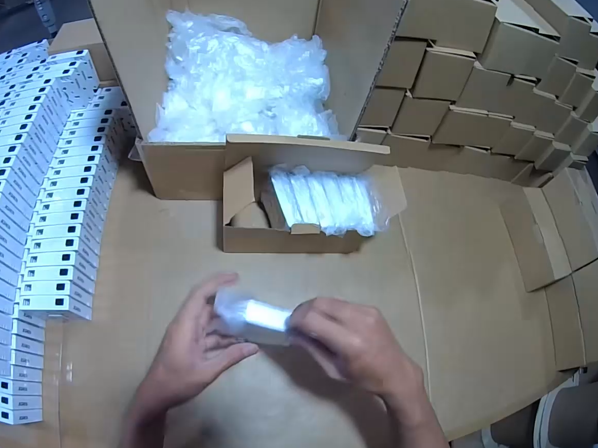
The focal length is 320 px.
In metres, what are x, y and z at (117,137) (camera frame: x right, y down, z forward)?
(-0.317, -0.164, 0.489)

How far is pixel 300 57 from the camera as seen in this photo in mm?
496

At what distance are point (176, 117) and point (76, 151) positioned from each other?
0.180 metres

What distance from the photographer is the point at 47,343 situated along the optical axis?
350 millimetres

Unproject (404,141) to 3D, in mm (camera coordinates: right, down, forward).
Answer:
(206, -156, 572)

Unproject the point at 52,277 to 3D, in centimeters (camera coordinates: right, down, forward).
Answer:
(-32.6, 6.7, 32.5)

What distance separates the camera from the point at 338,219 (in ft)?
1.455

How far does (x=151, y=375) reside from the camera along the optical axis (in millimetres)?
274

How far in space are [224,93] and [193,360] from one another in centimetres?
40.0

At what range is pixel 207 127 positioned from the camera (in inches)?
18.30

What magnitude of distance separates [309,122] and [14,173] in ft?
1.482

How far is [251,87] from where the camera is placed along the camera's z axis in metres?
0.504

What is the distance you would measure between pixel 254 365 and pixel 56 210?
1.245 feet

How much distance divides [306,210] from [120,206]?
31.6 cm

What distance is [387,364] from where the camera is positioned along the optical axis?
272 millimetres

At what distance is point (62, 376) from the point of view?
1.096ft

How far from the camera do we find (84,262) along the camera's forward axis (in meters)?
0.377

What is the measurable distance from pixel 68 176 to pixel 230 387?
16.16 inches
